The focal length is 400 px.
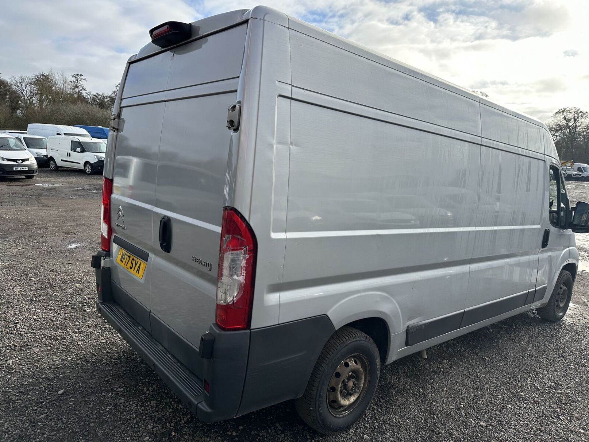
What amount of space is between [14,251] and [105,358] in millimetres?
4330

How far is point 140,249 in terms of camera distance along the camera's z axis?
9.52 feet

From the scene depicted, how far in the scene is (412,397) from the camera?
10.5 ft

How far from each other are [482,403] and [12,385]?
3.58m

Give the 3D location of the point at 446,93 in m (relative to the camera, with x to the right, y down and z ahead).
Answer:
(1.14, -0.96, 3.03)

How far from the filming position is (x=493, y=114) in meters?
3.51

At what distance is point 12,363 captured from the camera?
3.25 m

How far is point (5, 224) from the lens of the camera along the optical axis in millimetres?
8484

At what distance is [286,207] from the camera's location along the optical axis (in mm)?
2119

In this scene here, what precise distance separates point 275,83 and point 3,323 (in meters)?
3.76

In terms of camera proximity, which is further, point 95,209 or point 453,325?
point 95,209

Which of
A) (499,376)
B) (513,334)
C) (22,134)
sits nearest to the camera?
(499,376)

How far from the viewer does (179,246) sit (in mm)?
2463

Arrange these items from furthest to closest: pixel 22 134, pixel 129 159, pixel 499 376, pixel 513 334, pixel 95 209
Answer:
pixel 22 134 → pixel 95 209 → pixel 513 334 → pixel 499 376 → pixel 129 159

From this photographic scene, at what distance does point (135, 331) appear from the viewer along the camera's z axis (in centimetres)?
289

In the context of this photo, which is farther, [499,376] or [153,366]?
[499,376]

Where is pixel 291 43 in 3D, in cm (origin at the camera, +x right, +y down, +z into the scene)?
(-2, -92, 210)

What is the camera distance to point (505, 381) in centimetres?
355

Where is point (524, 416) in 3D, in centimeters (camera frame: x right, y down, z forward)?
(174, 148, 305)

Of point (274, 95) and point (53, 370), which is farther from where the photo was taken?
point (53, 370)

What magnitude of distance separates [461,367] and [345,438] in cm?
161

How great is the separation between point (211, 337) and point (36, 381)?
1.89m

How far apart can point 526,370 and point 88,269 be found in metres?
5.57
